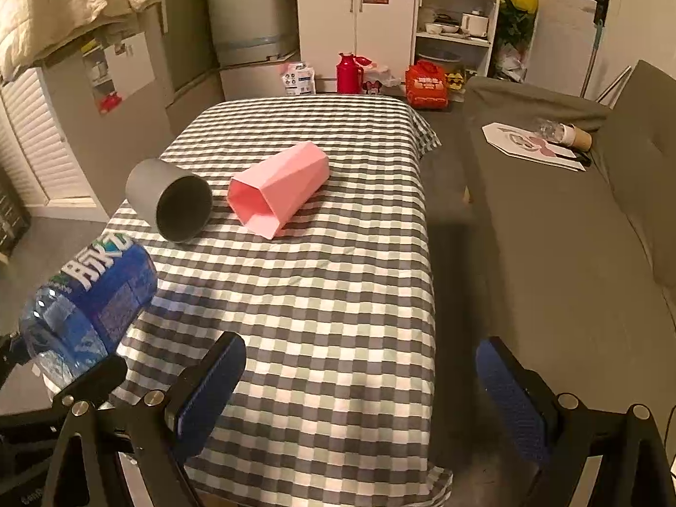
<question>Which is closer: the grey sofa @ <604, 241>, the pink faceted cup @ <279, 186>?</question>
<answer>the pink faceted cup</answer>
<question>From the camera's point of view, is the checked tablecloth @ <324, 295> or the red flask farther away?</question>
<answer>the red flask</answer>
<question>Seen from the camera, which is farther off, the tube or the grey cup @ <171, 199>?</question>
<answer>the tube</answer>
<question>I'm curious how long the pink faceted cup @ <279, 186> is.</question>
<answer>10.9 centimeters</answer>
